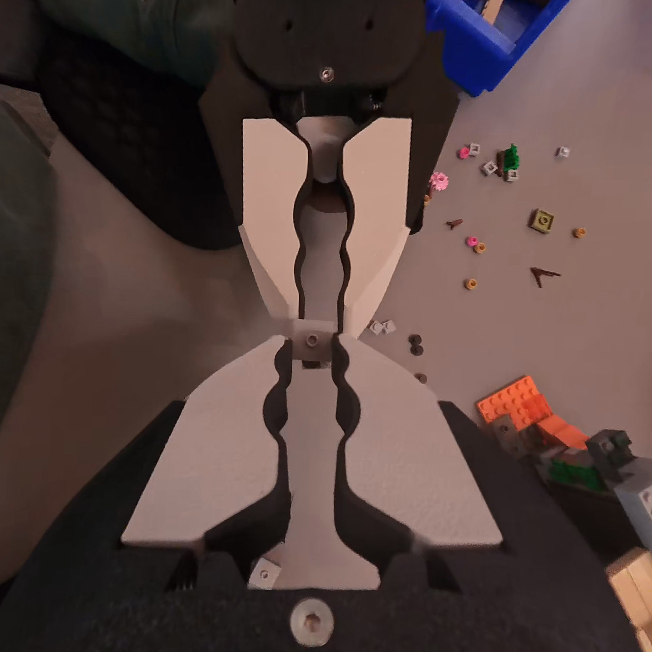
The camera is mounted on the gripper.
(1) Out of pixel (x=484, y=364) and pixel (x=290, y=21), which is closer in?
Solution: pixel (x=290, y=21)
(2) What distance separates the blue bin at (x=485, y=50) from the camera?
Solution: about 28.1 centimeters
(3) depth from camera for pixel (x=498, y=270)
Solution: about 29.9 centimeters
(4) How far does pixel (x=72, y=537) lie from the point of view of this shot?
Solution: about 5.8 centimeters
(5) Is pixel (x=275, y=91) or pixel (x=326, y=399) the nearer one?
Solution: pixel (x=275, y=91)
